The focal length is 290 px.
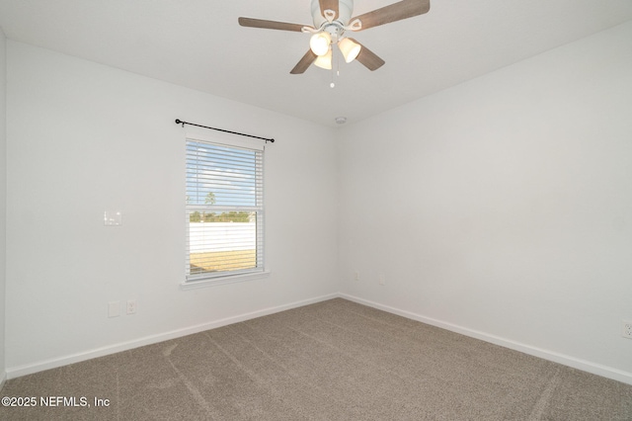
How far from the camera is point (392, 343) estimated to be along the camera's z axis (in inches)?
111

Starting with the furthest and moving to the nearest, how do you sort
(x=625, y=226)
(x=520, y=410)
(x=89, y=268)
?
1. (x=89, y=268)
2. (x=625, y=226)
3. (x=520, y=410)

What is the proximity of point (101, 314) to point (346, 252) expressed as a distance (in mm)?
2978

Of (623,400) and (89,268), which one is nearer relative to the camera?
(623,400)

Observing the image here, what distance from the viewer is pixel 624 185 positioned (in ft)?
7.08

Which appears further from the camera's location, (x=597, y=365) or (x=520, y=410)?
(x=597, y=365)

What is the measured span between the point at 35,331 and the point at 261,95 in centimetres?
295

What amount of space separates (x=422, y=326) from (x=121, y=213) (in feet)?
10.7

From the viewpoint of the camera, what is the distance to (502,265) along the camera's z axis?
2.78m

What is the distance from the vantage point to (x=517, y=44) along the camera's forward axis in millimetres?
2412

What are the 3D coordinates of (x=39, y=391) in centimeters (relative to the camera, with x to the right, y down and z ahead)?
(-192, 125, 204)

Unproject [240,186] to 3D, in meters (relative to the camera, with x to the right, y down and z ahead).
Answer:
(-0.91, -0.29, 3.55)

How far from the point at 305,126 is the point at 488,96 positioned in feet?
7.35

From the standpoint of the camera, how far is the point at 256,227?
12.2 feet

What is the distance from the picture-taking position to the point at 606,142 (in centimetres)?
223

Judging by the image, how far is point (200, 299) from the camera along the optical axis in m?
3.17

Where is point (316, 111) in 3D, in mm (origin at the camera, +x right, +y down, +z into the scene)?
(6, -1290, 3828)

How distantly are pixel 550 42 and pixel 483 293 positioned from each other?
2248 millimetres

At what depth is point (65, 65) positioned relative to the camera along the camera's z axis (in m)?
2.50

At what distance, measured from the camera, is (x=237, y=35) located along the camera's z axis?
7.40ft

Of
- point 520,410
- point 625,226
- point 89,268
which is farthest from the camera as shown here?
point 89,268

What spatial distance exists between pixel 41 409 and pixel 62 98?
7.61 ft

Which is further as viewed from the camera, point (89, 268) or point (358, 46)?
point (89, 268)
